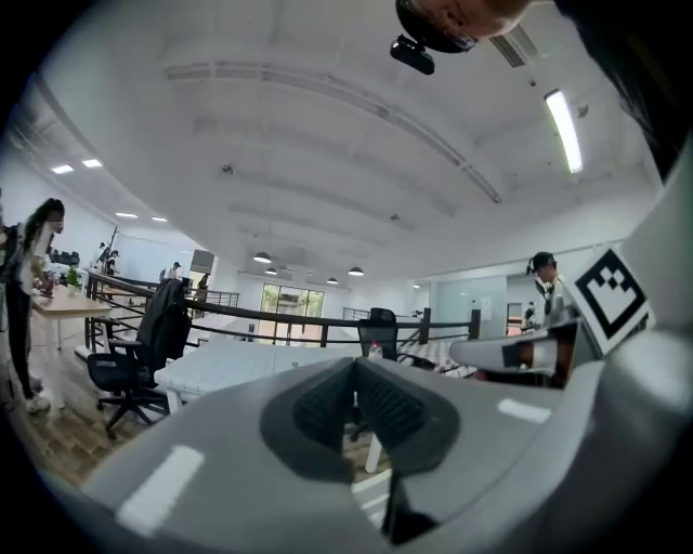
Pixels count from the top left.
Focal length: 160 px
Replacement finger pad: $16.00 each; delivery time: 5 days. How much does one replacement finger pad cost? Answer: $16.00
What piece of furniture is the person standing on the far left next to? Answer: A wooden-topped table
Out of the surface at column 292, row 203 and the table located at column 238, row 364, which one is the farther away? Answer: The surface at column 292, row 203.
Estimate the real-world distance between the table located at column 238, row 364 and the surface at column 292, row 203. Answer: 4.03 metres.
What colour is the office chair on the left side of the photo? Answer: Black
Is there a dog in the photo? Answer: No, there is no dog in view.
